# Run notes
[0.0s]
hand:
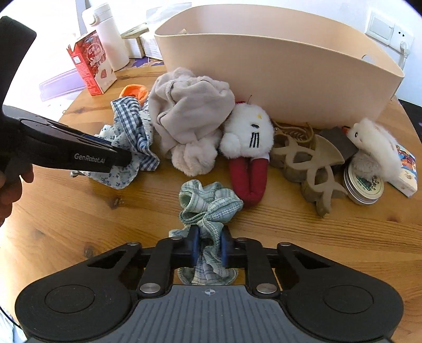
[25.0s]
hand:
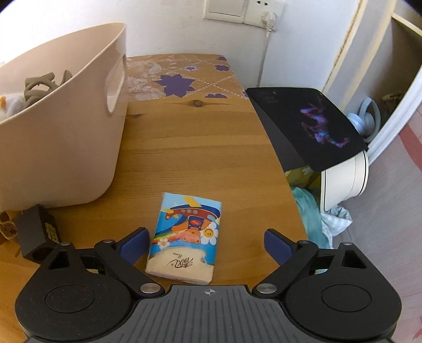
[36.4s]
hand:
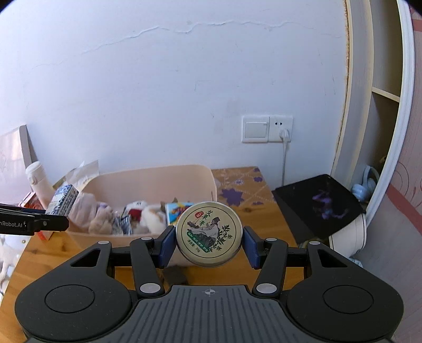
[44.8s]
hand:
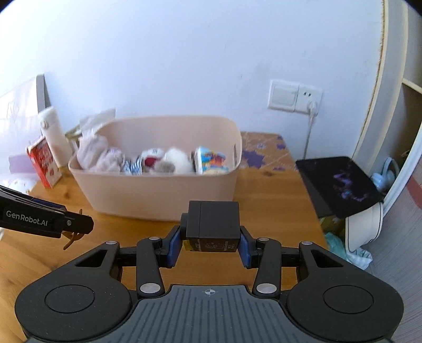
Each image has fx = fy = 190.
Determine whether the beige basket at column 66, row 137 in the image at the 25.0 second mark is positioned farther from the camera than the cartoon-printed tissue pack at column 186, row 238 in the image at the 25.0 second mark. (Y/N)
N
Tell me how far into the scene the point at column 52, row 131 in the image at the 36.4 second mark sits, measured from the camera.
Around 50.3 cm
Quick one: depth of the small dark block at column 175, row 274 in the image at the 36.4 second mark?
Around 30.4 cm
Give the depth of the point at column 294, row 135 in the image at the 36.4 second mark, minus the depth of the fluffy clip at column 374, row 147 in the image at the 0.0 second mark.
45.6 cm
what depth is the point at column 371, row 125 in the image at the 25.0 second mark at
Around 47.5 cm
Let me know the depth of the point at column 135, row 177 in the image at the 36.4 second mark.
Around 44.0 cm
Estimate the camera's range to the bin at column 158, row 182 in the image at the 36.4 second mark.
Around 45.1 cm
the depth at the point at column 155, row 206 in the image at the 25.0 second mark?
Around 16.8 cm
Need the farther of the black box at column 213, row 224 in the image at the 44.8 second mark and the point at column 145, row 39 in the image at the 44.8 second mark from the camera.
The point at column 145, row 39 in the image at the 44.8 second mark
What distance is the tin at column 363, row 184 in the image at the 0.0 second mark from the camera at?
Around 15.4 cm
